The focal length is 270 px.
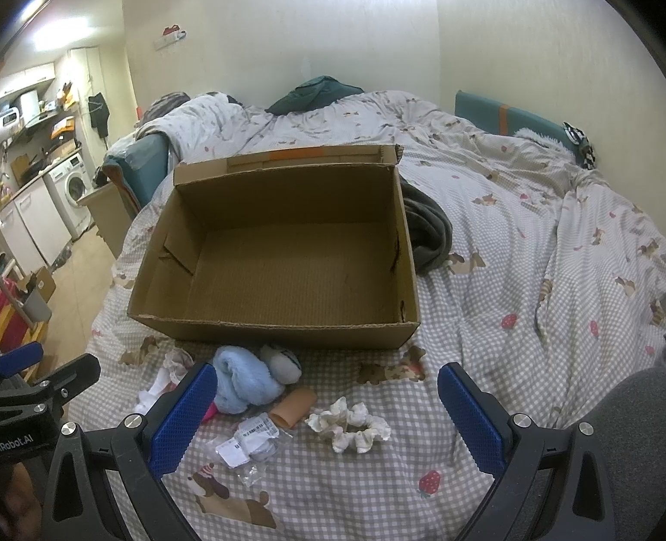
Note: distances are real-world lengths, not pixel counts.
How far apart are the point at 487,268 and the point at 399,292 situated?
0.170 m

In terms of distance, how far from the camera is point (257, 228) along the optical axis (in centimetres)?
37.7

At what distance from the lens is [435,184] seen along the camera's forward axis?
55.3 centimetres

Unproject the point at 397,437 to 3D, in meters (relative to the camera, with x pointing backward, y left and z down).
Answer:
(-0.182, -0.054, 0.136)

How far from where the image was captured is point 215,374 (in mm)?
103

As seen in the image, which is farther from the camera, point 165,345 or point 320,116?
point 320,116

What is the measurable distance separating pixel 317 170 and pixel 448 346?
24.4 cm

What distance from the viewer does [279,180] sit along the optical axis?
0.302 metres

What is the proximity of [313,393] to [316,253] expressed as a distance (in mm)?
181

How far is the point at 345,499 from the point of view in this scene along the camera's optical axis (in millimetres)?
144

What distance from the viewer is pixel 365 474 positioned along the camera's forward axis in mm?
158

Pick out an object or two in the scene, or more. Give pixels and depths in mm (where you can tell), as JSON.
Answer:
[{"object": "cream scrunchie", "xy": [351, 426], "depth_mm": 176}, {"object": "grey-clad knee", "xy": [634, 422]}, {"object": "empty cardboard box", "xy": [266, 333], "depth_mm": 213}, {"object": "dark grey garment", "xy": [431, 232], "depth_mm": 339}, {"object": "tan tube", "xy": [293, 407], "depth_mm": 204}]

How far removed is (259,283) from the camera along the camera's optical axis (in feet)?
1.087

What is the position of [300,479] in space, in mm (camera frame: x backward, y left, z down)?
(-158, 25, 161)

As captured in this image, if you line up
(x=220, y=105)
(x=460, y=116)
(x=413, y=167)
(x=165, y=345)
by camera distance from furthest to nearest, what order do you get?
(x=460, y=116) → (x=220, y=105) → (x=413, y=167) → (x=165, y=345)

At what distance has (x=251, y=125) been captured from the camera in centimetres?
105.6

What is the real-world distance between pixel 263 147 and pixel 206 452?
100.3 centimetres

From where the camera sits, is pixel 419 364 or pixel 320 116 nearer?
pixel 419 364
